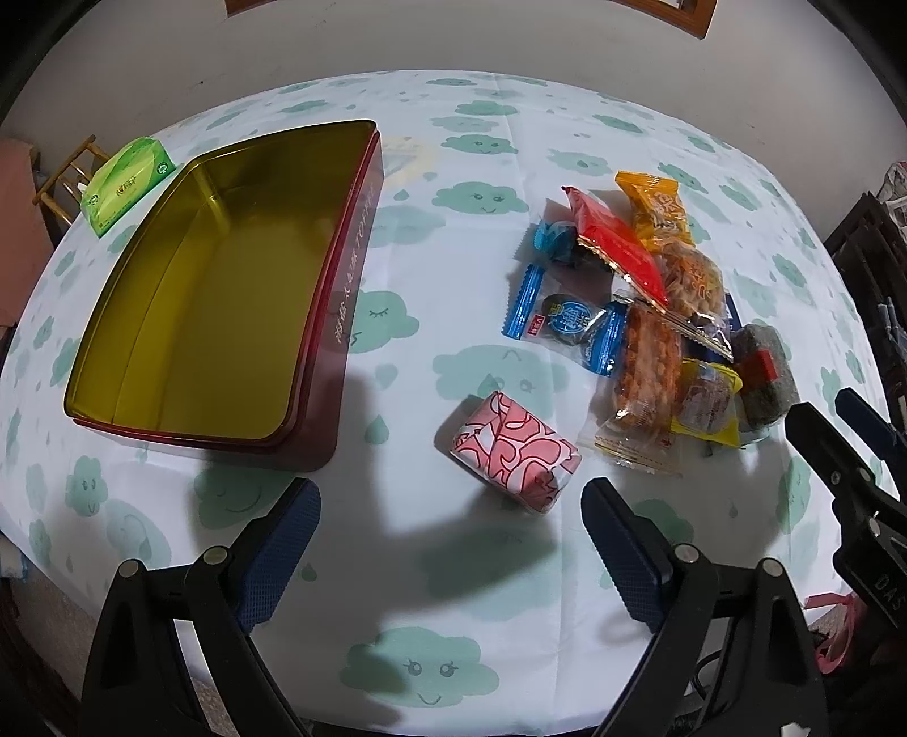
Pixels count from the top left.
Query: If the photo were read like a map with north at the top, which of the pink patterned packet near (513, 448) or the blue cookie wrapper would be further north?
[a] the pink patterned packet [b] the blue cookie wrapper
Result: b
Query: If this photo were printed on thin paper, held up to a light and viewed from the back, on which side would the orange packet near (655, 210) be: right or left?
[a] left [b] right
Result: a
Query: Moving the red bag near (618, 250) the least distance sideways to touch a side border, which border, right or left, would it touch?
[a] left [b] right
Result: b
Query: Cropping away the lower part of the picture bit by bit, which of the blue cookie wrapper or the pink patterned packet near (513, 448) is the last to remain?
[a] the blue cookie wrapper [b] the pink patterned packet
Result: a
